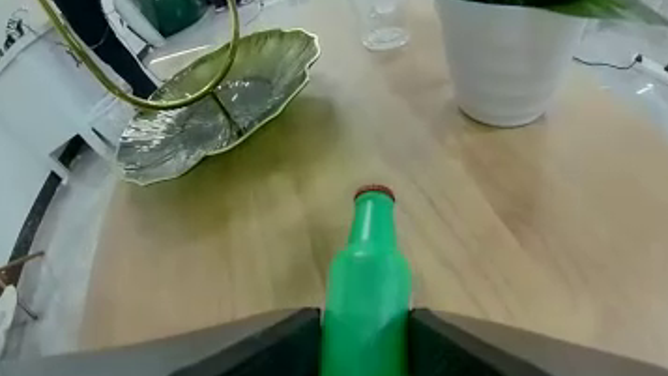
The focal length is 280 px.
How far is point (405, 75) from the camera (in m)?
0.28
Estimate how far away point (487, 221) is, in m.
0.16
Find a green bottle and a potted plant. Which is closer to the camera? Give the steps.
Green bottle: at (367, 324), depth ≈ 9.7 cm
Potted plant: at (506, 55), depth ≈ 15.0 cm
Comparison: 9.7 < 15.0
Answer: green bottle
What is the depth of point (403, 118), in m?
0.23
